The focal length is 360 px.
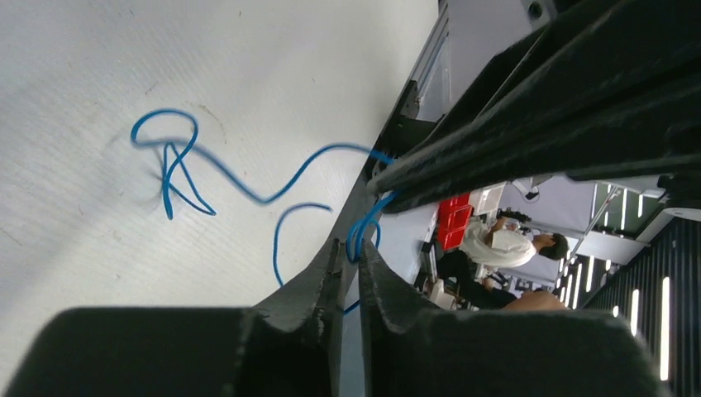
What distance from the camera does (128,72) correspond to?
190 millimetres

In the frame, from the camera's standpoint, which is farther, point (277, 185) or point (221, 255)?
point (277, 185)

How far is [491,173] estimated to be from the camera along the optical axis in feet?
0.344

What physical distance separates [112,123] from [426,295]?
3.258 feet

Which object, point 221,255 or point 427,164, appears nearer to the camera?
point 427,164

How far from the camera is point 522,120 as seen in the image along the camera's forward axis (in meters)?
0.098

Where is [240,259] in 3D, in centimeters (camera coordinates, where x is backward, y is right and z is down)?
(-30.3, -9.7, 5.6)

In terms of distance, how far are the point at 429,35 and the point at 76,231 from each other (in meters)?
0.621

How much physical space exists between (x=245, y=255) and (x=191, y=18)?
18.6 centimetres

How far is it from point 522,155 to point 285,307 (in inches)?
3.02

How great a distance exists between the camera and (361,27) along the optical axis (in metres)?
0.409

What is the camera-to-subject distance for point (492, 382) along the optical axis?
2.7 cm

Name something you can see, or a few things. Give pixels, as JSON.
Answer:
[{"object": "blue cable", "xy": [263, 200]}]

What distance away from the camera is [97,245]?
0.635 feet

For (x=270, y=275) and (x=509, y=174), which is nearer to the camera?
(x=509, y=174)

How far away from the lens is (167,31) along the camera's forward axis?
0.670 feet

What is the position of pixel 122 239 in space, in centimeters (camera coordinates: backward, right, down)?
(-20.6, -13.6, 2.7)

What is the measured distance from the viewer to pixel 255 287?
0.330m
